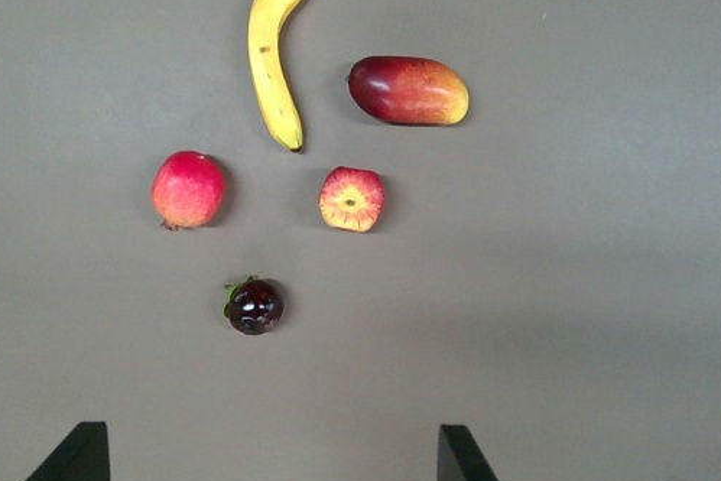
### Does the width of the small dark round fruit at pixel (253, 308) exceed 4 cm? Yes or no?
Yes

### With the gripper camera view in mind, would the pink-red round fruit at pixel (190, 185) be wider than 4.8 cm? Yes or no?
Yes

### Would the gripper, opening to 11 cm, be too small for the apple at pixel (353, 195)? Yes or no?
No

### Which side of the image would the apple move toward on its way to the pink-red round fruit at pixel (190, 185), the left or the right?
Left

### Image-space vertical direction needed to move the small dark round fruit at pixel (253, 308) onto the apple: up or down?
Up

### Going by the picture alone, is the pink-red round fruit at pixel (190, 185) up or down from the small dark round fruit at pixel (253, 308)? One word.
Up

